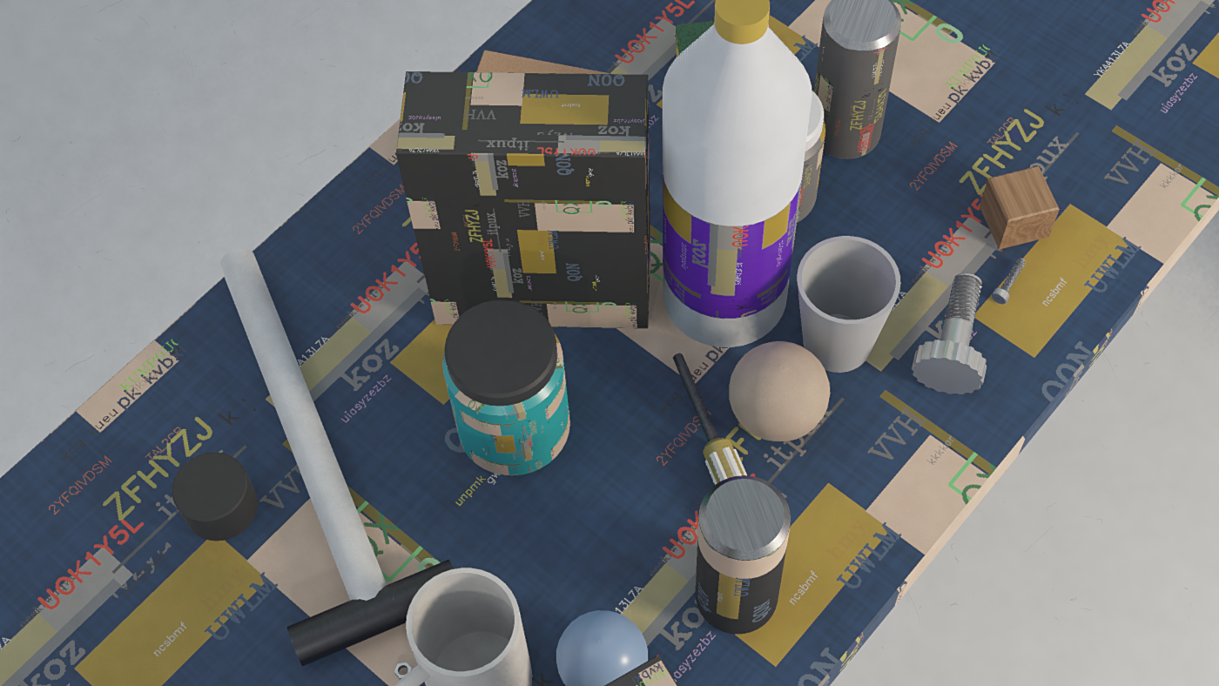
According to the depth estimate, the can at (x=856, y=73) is 117.1 cm from the camera.
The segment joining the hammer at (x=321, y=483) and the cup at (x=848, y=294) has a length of 37.9 cm.
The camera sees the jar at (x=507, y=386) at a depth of 104.9 cm.
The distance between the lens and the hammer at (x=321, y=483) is 112.0 cm.
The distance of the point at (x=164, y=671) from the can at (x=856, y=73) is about 60.6 cm.
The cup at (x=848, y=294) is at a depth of 117.6 cm.
